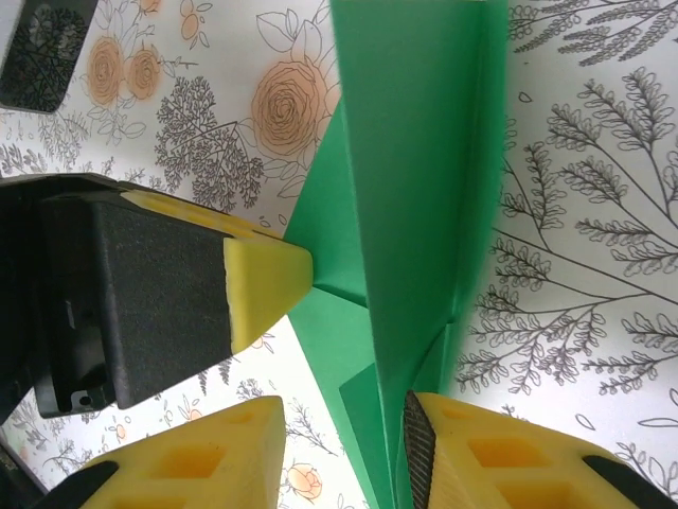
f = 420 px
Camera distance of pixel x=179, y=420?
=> Approximately 228 millimeters.
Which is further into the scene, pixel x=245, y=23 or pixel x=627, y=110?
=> pixel x=245, y=23
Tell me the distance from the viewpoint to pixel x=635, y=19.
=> Somewhere near 109 millimeters.
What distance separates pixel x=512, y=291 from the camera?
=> Approximately 130 millimeters.
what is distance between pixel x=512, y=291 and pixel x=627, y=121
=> That's roughly 57 millimeters.
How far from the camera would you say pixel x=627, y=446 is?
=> Around 116 millimeters.
